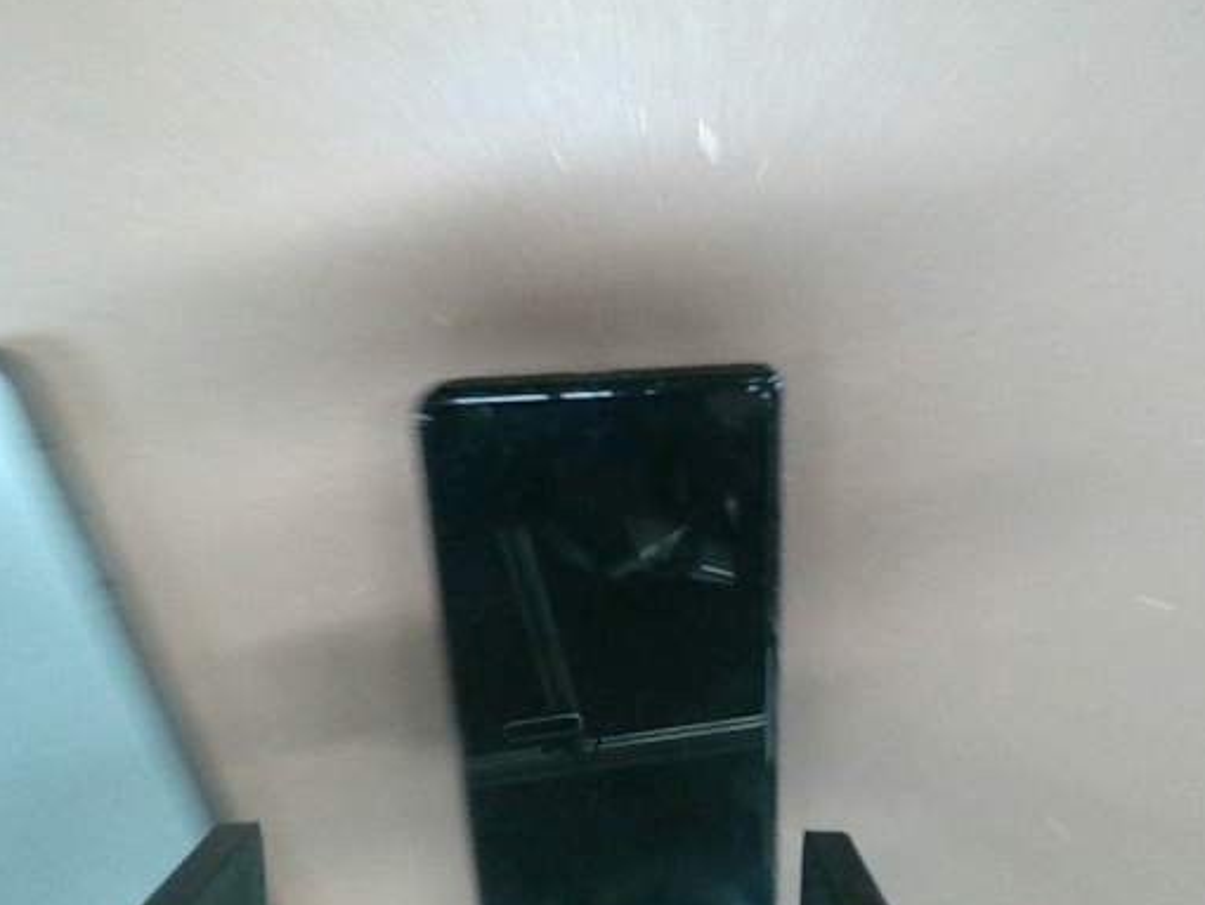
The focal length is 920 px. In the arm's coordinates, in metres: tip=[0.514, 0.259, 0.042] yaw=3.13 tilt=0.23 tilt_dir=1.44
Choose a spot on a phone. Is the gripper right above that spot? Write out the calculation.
Phone: at (601, 667)
Where the gripper would land: (554, 754)
Gap right in the picture ≈ 0.010 m
Gap up in the picture ≈ 0.021 m
Picture right, in the arm's axes = (cos(yaw), sin(yaw)) = (cos(3.13), sin(3.13)) = (-1.000, 0.012)
Picture up, in the arm's axes = (-sin(yaw), cos(yaw)) = (-0.012, -1.000)
Move = gap right × picture right + gap up × picture up = 0.010 × (-1.000, 0.012) + 0.021 × (-0.012, -1.000) = (-0.010, -0.021) m
New position = tip + move = (0.514, 0.259) + (-0.010, -0.021) = (0.504, 0.238) m
Length of the move = √((-0.010)² + (-0.021)²) = 0.023 m
Lined up (within 0.02 m)? 0.023 ≥ 0.02, so no
